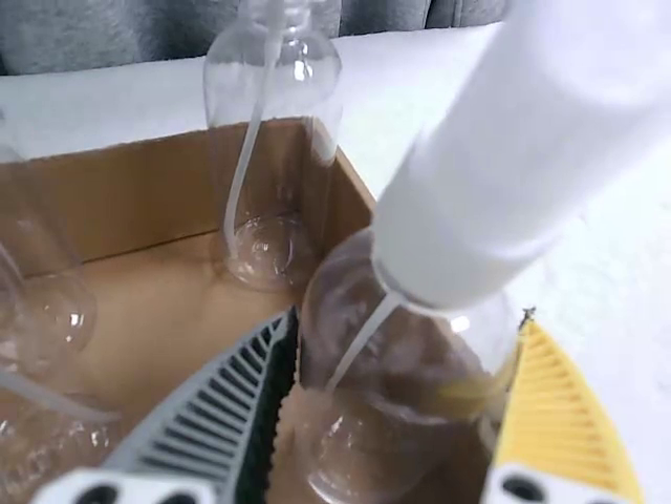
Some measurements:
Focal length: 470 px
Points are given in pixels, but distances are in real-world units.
(1) What distance separates the spot at pixel (115, 269) from the spot at pixel (190, 188)?
Solution: about 0.056 m
(2) What distance separates the spot at pixel (536, 486) from the spot at pixel (395, 46)?
Solution: about 0.404 m
(3) What distance separates the spot at pixel (9, 17) from the spot at pixel (441, 48)?
Solution: about 0.317 m
(4) Tell me the distance from the viewpoint to the spot at pixel (115, 269).
Solution: about 0.235 m
(5) Compute the depth of the spot at pixel (9, 17) in camera coordinates.
Solution: about 0.273 m
(6) How much farther away does the spot at pixel (395, 46) sit than the spot at pixel (190, 188)?
Solution: about 0.187 m
